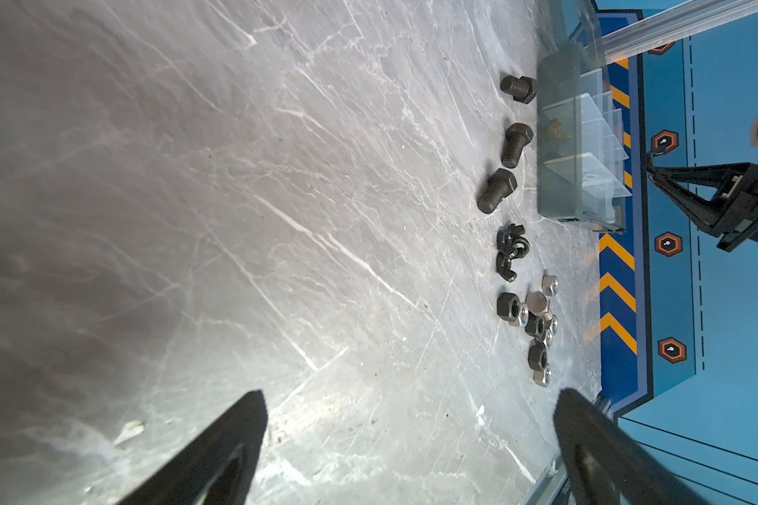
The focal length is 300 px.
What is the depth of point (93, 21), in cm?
10.1
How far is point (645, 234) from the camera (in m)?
0.639
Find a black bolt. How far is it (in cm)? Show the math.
Location: (502, 181)
Endpoints: (478, 207), (512, 173)
Span in pixels = sqrt((512 - 478)^2 + (207 - 173)^2) = 48 px
True span: about 4.3 cm
Distance = focal length * true span / span in pixels = 300 * 4.3 / 48 = 26.9 cm
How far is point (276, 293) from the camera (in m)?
0.143
